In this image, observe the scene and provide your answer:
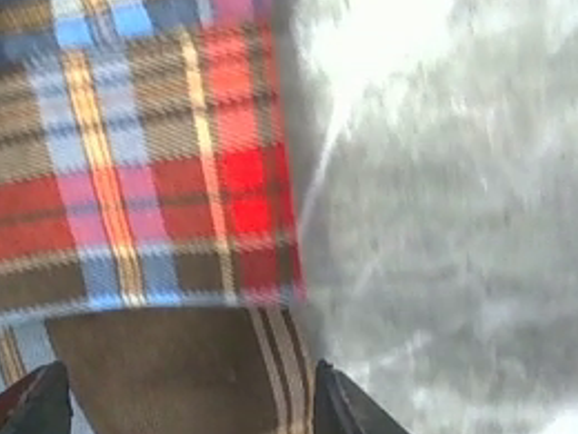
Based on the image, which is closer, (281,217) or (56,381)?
(56,381)

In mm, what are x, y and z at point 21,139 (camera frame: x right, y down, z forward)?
(-52, -15, 167)

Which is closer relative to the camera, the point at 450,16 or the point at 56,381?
the point at 56,381

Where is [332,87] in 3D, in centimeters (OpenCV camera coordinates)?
(0.8, -2.4, 17.0)

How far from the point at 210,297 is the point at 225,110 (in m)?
0.038

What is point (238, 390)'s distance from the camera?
0.585 ft

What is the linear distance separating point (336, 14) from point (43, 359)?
92 mm

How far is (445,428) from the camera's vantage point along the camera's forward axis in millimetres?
180

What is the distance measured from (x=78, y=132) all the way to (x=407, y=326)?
75 mm

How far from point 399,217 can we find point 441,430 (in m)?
0.046

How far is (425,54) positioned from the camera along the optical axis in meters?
0.166

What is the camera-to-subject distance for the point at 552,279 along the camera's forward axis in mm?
170

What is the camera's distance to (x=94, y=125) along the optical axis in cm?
16.6

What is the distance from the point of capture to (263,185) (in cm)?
16.8

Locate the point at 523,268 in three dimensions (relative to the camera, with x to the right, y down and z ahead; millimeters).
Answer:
(44, 10, 170)

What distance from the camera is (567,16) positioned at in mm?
160

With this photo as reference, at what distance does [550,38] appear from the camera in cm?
16.2

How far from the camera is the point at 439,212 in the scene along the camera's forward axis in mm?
171

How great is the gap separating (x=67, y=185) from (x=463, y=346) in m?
0.084
